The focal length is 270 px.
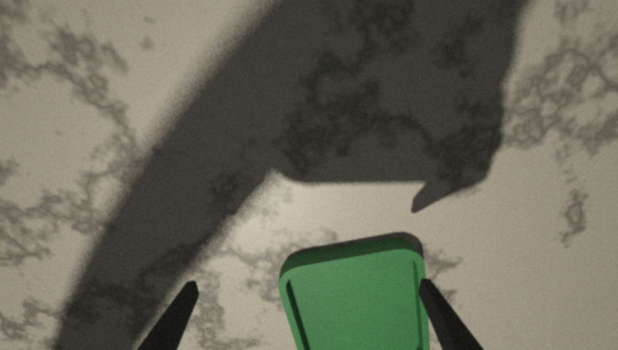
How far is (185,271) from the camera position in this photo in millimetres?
155

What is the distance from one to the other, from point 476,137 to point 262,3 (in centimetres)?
11.3

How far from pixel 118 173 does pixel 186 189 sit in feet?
0.11

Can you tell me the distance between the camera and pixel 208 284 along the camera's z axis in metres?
0.16

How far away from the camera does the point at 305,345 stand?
0.563 feet

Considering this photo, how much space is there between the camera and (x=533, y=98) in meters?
0.12

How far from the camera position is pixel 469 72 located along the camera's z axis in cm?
11.7

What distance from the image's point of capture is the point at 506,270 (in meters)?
0.16

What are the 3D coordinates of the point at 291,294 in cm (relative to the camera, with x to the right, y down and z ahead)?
(-1.1, 7.1, 15.8)

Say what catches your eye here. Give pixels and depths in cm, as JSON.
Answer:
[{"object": "tray", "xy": [356, 297], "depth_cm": 16.0}]

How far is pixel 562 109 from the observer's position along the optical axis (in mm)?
123

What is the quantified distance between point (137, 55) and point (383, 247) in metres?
0.15

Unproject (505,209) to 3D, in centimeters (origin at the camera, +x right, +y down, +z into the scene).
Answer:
(10.5, 1.9, 14.2)

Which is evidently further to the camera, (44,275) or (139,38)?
(44,275)

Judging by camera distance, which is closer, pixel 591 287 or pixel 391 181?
pixel 391 181

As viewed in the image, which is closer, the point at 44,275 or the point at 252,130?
the point at 252,130

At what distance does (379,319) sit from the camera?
16.6 cm

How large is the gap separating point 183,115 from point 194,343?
0.493 ft
